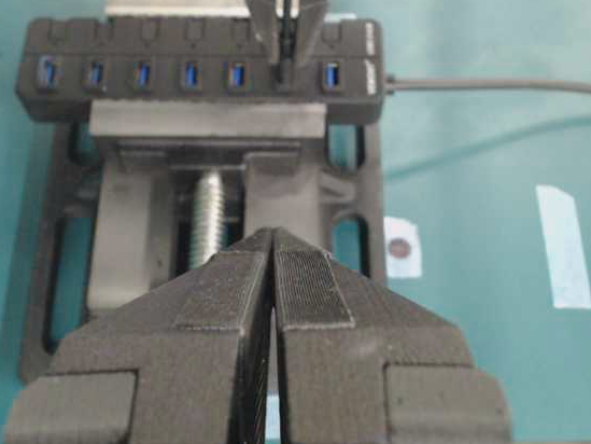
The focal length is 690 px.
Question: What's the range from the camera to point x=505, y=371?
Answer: 0.309 metres.

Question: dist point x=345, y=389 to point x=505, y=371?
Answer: 0.251 metres.

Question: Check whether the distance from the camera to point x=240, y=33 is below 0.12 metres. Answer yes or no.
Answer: No.

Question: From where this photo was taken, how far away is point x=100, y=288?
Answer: 0.287 metres.

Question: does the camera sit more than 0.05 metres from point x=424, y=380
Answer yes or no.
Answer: Yes.

